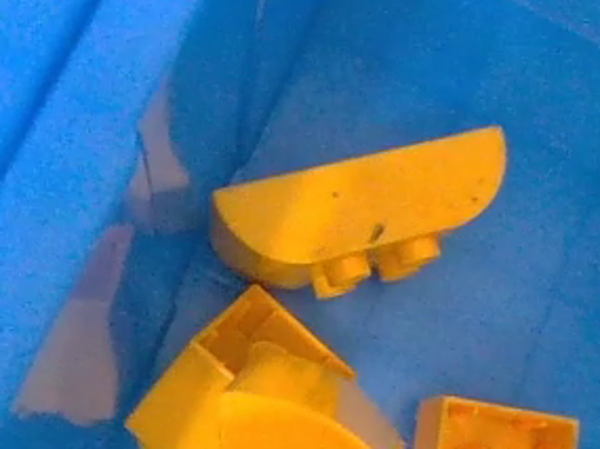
Which of the spot at (512,152) and the spot at (348,422) is at the greater distance from the camera? Answer in a sentence. Between the spot at (512,152) and the spot at (348,422), the more distant from the lens is the spot at (512,152).
Which of the spot at (487,13) and the spot at (493,131) is at the greater distance from the camera? Answer in a sentence. Between the spot at (487,13) and the spot at (493,131), the more distant from the lens is the spot at (487,13).
Which of the spot at (36,310) and the spot at (462,247) is at the greater distance from the camera? Answer in a sentence. Between the spot at (36,310) and the spot at (462,247), the more distant from the lens is the spot at (462,247).
Let me know the depth of the spot at (78,91). Answer in a sentence. From the viewpoint of this photo, the spot at (78,91) is 3.5 inches away.
What distance separates the spot at (487,13) from the spot at (36,310)? Answer in a sentence. The Euclidean distance from the spot at (487,13) to the spot at (36,310) measures 6.6 inches.
How long would a straight line from the spot at (512,152) to the spot at (462,247) be? Answer in a sentence. The Euclidean distance from the spot at (512,152) to the spot at (462,247) measures 1.1 inches.
how far between the spot at (78,91) and the spot at (348,422)
Answer in a sentence. Between the spot at (78,91) and the spot at (348,422), the distance is 1.7 inches.
